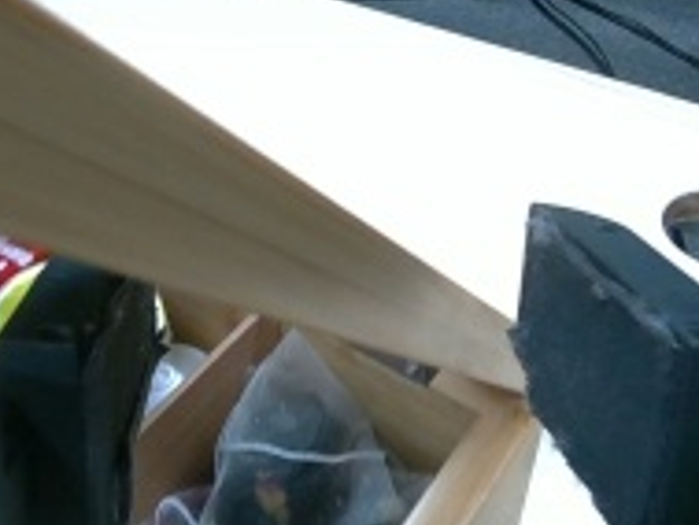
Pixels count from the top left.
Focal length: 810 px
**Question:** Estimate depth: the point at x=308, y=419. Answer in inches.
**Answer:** 8.2 inches.

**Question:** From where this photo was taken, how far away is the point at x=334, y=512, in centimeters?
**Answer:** 20.7 centimeters.

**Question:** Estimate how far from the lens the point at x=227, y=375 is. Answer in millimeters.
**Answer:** 223 millimeters.

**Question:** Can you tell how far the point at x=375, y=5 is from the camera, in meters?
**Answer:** 1.750 meters.

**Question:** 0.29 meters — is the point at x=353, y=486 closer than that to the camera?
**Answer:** Yes.

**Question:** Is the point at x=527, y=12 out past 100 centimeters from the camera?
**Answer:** Yes.

